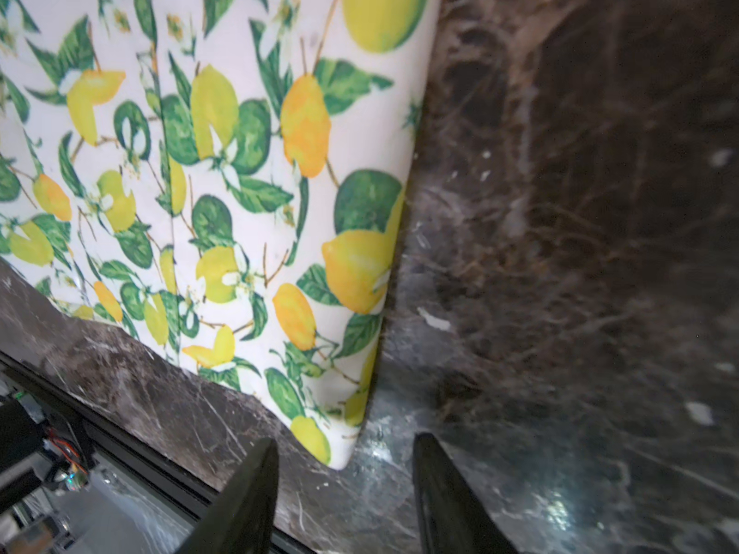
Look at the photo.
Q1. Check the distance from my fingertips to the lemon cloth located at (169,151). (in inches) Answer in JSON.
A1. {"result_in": 4.5}

